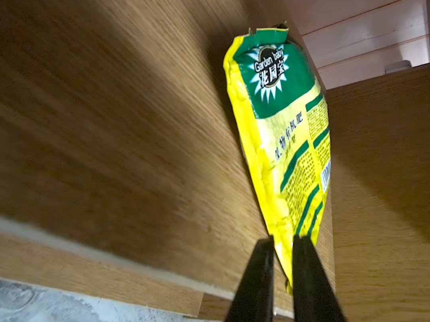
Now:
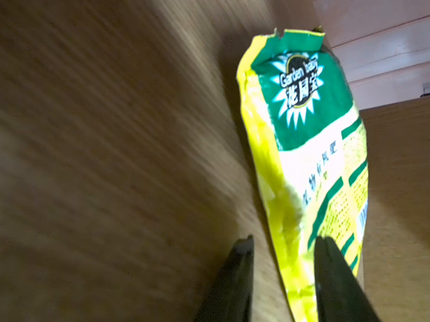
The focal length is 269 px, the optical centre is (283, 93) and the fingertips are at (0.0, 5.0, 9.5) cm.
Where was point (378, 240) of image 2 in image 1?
[344, 196]
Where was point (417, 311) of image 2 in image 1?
[373, 246]
